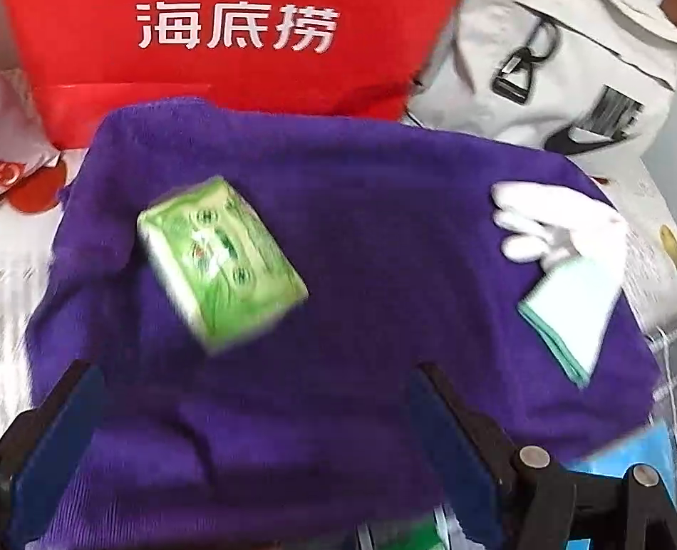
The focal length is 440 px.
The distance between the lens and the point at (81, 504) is 11.8 centimeters.
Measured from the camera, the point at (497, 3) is 23.2 centimeters away.
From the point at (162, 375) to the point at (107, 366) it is 3.2 centimeters.
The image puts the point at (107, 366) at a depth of 15.0 centimeters.
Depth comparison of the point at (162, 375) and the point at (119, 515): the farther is the point at (162, 375).
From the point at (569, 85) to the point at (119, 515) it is 35.7 centimeters.
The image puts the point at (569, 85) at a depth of 26.3 centimeters.
